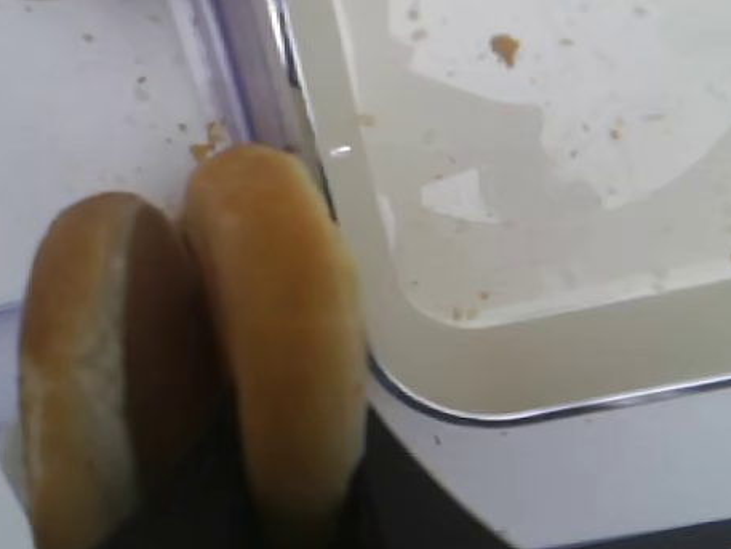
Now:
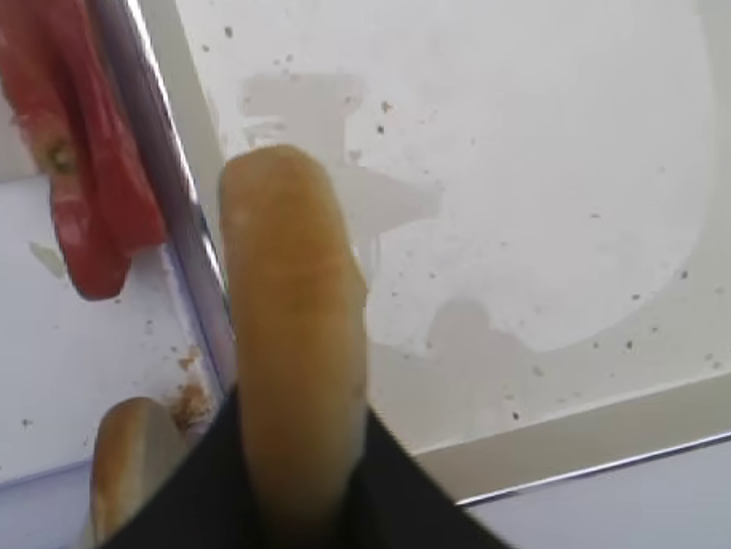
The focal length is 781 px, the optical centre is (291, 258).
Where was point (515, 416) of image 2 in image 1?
[728, 260]
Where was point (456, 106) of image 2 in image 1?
out of view
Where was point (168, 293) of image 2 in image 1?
[174, 26]
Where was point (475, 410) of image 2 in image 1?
[666, 247]
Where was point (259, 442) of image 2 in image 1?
on the gripper
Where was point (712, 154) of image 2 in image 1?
out of view
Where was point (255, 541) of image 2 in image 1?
on the gripper
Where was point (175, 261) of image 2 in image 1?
out of view
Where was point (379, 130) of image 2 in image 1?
out of view
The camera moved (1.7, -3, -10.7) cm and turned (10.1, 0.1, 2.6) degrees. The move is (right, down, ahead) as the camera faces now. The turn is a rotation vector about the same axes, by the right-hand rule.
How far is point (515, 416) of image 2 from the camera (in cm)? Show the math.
Same point in image 1: (728, 260)
Lens distortion: small
Without the rotation = (728, 260) rotated by (-10.1, -0.1, -2.6) degrees = (735, 379)
Shift in x = 735 - 515 = 220 px
Pixels from centre = 735 - 291 = 444 px
Depth = (focal length * move right - pixels from centre * move ahead) / shift = (781 * 1.7 - 444 * (-10.7)) / 220 = (1327.7 - (-4750.8)) / 220 = 6078.5 / 220 = 27.6 cm
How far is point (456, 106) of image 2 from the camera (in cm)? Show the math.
Same point in image 1: out of view, so can't triangulate
Estimated depth: about 25.8 cm
